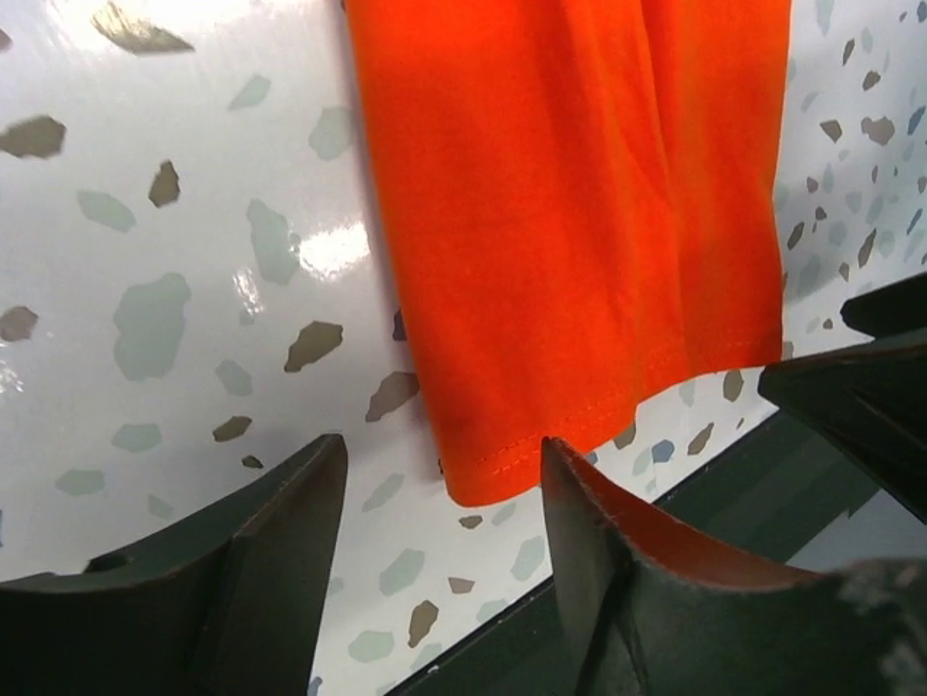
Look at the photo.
### Distance the end effector must still advance to draw level with the cloth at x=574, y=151 (m)? Roughly is fine. Use a full sentence.
The forward offset of the cloth from the gripper's fingertips along the gripper's axis is 0.08 m.

### Compute the lateral displacement of the cloth from the center of the fingertips. [m] Roughly is fine. Use a full sentence.
For the fingers to line up with the cloth, the hand should shift 0.04 m right.

